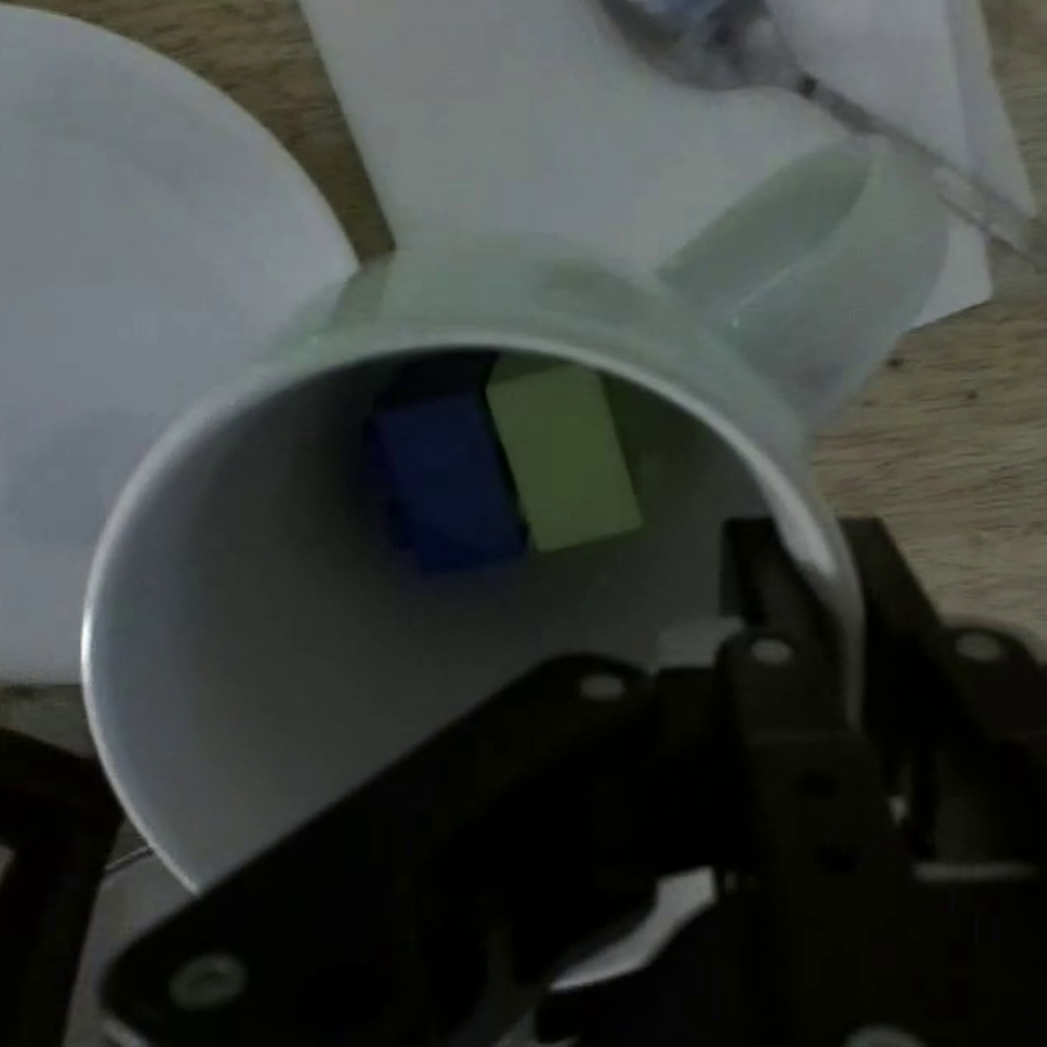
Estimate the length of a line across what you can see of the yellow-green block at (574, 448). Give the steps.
Actual size ≈ 1.9 cm
Opposite edges: (510, 468), (617, 435)
Size in the image = sqrt((617 - 510)^2 + (468 - 435)^2) = 112 px
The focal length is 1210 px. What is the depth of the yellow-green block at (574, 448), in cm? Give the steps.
Distance = focal length * actual size / size in the image = 1210 * 1.9 / 112 = 20.5 cm
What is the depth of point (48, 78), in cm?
27.0
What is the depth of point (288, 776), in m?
0.18
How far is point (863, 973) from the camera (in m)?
0.07
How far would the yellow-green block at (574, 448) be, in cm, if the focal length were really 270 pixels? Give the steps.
Distance = focal length * actual size / size in the image = 270 * 1.9 / 112 = 4.6 cm
